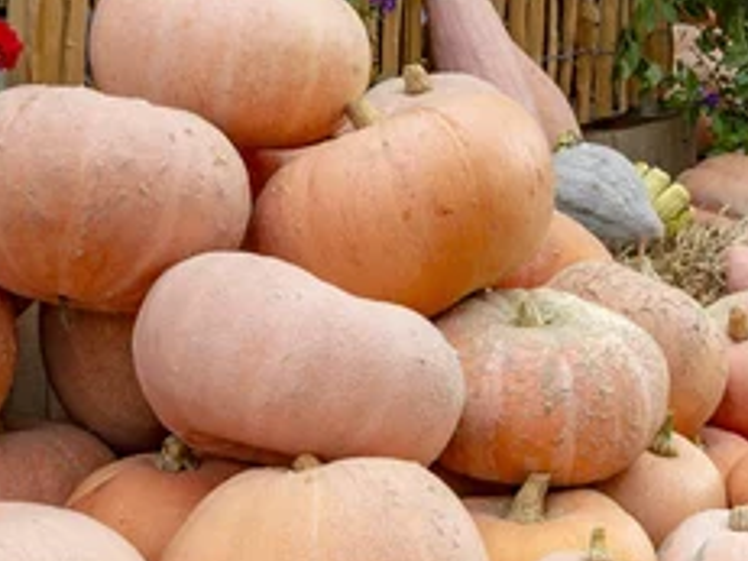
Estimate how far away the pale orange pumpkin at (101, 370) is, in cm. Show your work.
Edges: (76, 308), (117, 452)
True span ≈ 26.2 cm
Apparent span = √((117 - 76)² + (452 - 308)²) = 150 px
Focal length ≈ 2650 px
Depth = focal length · true span / apparent span = 2650 · 26.2 / 150 = 462.9 cm
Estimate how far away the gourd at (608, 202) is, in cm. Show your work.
Edges: (553, 153), (662, 235)
True span ≈ 32.5 cm
Apparent span = √((662 - 553)² + (235 - 153)²) = 136 px
Depth = focal length · true span / apparent span = 2650 · 32.5 / 136 = 633.3 cm
